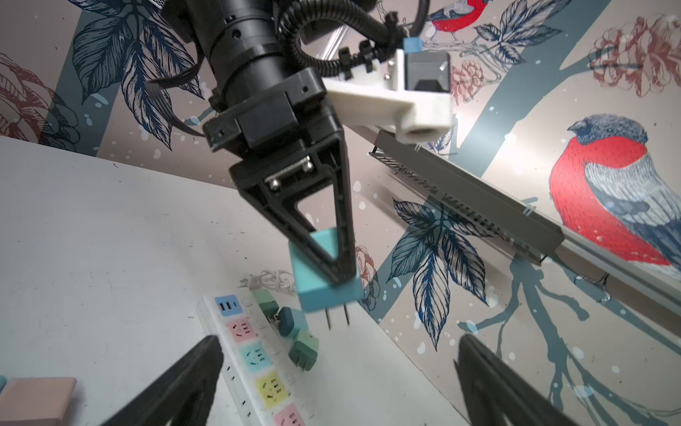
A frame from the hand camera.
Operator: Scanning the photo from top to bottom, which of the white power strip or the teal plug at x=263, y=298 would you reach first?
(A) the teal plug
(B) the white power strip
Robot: (A) the teal plug
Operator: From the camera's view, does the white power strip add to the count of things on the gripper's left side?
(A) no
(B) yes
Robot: (B) yes
